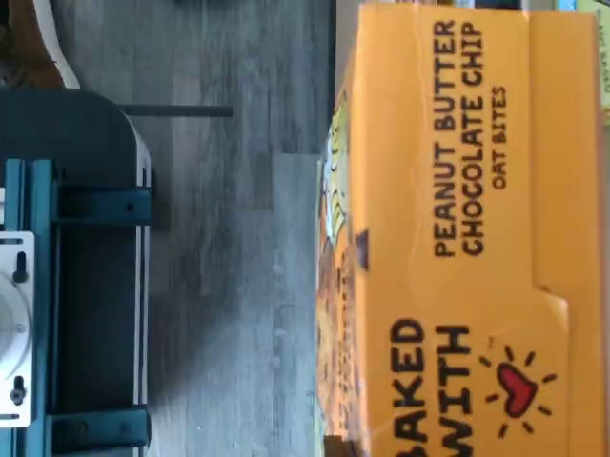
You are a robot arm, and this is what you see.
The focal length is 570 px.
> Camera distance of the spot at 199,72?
1.021 meters
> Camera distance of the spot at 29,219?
0.566 meters
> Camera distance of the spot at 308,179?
1.027 meters
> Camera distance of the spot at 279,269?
1.006 meters
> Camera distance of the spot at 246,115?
1.023 meters
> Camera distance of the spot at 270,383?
0.985 meters
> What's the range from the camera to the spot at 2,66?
0.935 meters
